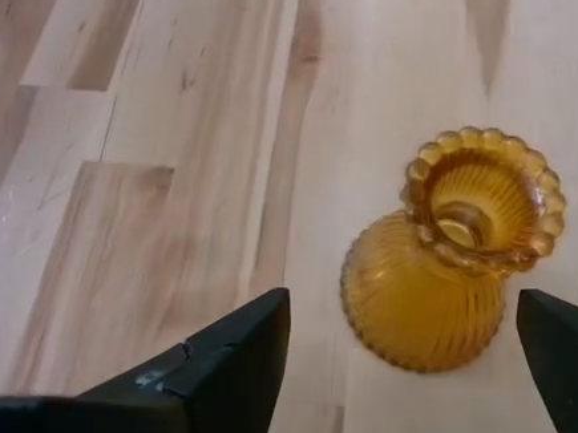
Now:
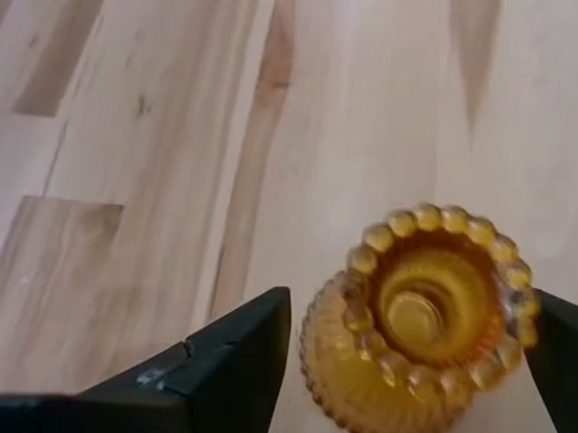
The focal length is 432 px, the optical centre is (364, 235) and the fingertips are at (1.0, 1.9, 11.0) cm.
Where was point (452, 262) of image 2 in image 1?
[488, 178]
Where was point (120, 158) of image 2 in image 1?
[168, 127]
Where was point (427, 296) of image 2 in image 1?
[463, 221]
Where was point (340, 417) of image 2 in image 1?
[379, 349]
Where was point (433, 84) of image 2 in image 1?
[452, 57]
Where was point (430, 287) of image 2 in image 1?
[466, 209]
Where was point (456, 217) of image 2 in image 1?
[494, 135]
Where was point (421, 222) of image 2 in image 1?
[465, 140]
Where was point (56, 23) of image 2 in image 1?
[102, 8]
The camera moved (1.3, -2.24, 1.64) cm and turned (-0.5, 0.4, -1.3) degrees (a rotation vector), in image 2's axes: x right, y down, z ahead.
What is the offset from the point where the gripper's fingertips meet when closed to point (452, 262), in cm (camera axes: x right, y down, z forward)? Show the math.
Same point in image 1: (488, 178)
Lens distortion: small
Corrected for the turn = (488, 178) rotated by (0.5, -0.4, 1.3) degrees = (486, 177)
Disparity in y = 177 − 262 = -85 px
Pixels from centre = 177 − 235 = -58 px
Depth = (focal length × move down − pixels from centre × move ahead) / disparity = (432 × (-2.24) − (-58) × 1.64) / (-85) = (-967.68 − (-95.12)) / (-85) = -872.56 / (-85) = 10.3 cm
Right of the camera = (x − centre x) × depth / focal length = (452 − 364) × 10.3 / 432 = 2.1 cm
Down from the camera = (y − centre y) × depth / focal length = (262 − 235) × 10.3 / 432 = 0.6 cm
Offset = (right, down, depth) − fingertips = (2.1, 0.6, 10.3) − (1.0, 1.9, 11.0) = (1.1, -1.3, -0.7) cm
Between the fingers? maybe
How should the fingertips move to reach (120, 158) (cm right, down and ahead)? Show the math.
Same point in image 1: (168, 127)
Lens distortion: small
Corrected for the turn = (168, 127) rotated by (0.5, -0.4, 1.3) degrees = (166, 118)
Disparity in x = 166 − 120 = 46 px
Pixels from centre = 166 − 364 = -198 px
Depth = (focal length × move right − pixels from centre × move ahead) / disparity = (432 × 1.3 − (-198) × 1.64) / 46 = (561.6 − (-324.72)) / 46 = 886.32 / 46 = 19.3 cm
Right of the camera = (x − centre x) × depth / focal length = (120 − 364) × 19.3 / 432 = -10.9 cm
Down from the camera = (y − centre y) × depth / focal length = (158 − 235) × 19.3 / 432 = -3.4 cm
Offset = (right, down, depth) − fingertips = (-10.9, -3.4, 19.3) − (1.0, 1.9, 11.0) = (-11.9, -5.3, 8.3) cm
Between the fingers? no
